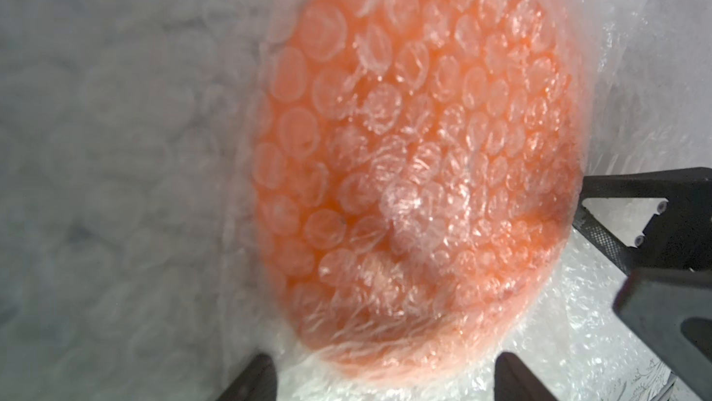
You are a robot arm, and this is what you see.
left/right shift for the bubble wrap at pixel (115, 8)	Left: 0.051 metres
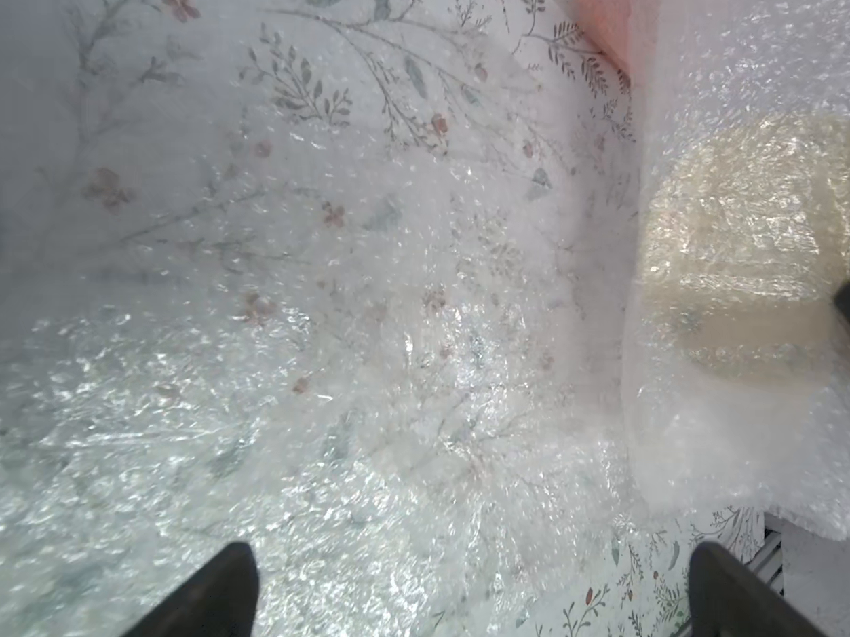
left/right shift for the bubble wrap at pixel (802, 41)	Right: 0.186 metres
